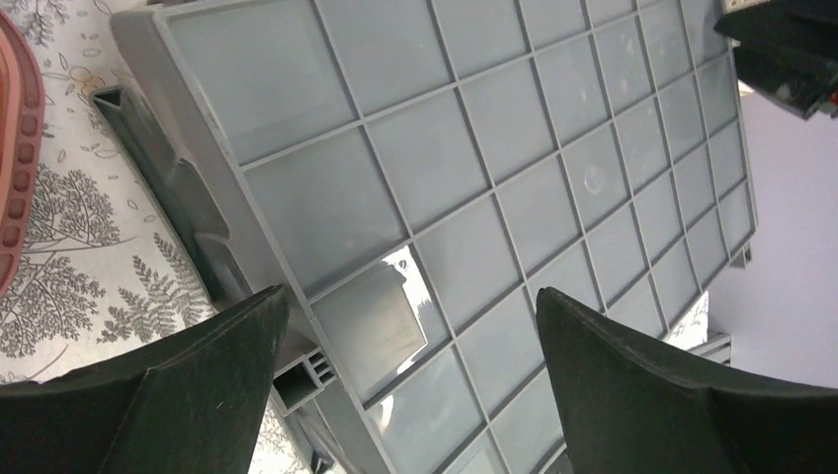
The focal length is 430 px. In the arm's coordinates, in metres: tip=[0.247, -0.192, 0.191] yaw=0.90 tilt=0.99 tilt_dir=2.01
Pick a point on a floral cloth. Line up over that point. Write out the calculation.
Floral cloth: pixel (106, 291)
Spot straight below the gripper: (375, 285)
Offset right in the picture ≈ -0.096 m
Offset up in the picture ≈ -0.015 m
Picture right, in the arm's axes = (cos(yaw), sin(yaw)) = (cos(0.90), sin(0.90)) = (0.622, 0.783)
Picture up, in the arm's axes = (-sin(yaw), cos(yaw)) = (-0.783, 0.622)
Move = offset right * picture right + offset up * picture up = -0.096 * (0.622, 0.783) + (-0.015) * (-0.783, 0.622) = (-0.048, -0.084) m
Target = tip + move = (0.247, -0.192) + (-0.048, -0.084) = (0.199, -0.276) m
Distance to move = sqrt((-0.048)^2 + (-0.084)^2) = 0.097 m
Already lined up (within 0.02 m)? 0.097 >= 0.02, so no
